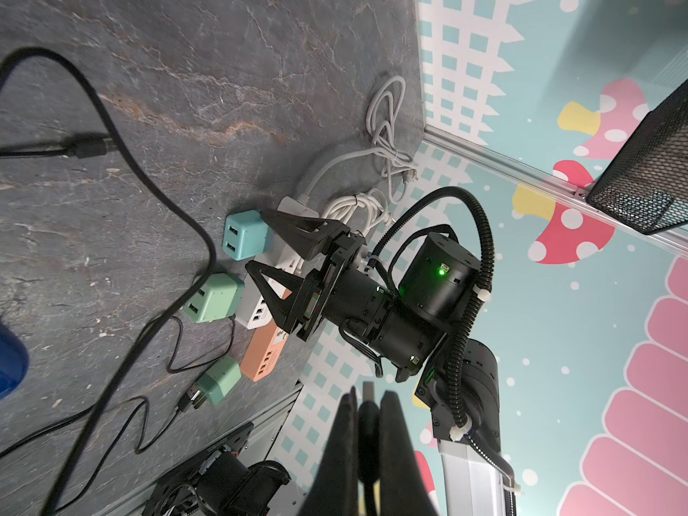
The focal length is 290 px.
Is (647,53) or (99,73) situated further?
(647,53)

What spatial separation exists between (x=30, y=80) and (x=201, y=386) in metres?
0.32

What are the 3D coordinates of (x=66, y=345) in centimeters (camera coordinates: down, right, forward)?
(5.8, -19.6, 22.4)

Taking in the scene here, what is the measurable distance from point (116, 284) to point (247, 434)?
0.47 meters

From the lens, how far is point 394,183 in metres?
0.69

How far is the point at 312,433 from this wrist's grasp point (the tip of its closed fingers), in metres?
0.78

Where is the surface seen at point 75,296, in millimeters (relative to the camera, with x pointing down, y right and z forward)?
(24, -182, 213)

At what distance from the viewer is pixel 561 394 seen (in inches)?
23.91

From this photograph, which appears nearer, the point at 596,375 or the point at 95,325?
the point at 95,325

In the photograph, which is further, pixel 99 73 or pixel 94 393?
pixel 94 393

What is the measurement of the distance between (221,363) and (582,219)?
2.628 ft

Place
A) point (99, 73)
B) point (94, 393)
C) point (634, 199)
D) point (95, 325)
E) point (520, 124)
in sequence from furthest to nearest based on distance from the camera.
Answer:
point (520, 124), point (634, 199), point (94, 393), point (95, 325), point (99, 73)

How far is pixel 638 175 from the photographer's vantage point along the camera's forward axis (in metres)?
0.28

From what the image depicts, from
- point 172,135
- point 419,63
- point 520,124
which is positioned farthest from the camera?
point 520,124

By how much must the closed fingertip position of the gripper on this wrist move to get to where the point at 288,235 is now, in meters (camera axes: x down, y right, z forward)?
(-0.068, -0.059, 0.181)

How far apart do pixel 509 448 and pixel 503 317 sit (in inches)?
10.63

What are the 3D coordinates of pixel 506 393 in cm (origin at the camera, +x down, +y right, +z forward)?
(29.2, 37.6, 64.2)

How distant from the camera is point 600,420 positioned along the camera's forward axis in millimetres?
578

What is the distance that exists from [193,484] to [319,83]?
56.5 cm

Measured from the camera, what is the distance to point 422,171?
0.79 m

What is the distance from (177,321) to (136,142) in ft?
0.56

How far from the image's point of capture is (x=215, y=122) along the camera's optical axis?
0.775 ft

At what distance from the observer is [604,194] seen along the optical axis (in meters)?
0.34

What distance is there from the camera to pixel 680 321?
55.8cm

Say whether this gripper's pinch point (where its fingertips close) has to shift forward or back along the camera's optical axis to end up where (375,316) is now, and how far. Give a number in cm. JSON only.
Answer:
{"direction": "forward", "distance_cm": 17.1}

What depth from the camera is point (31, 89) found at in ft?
0.50

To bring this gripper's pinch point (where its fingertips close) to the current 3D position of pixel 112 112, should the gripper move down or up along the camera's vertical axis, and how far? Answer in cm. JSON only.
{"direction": "up", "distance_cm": 12.9}
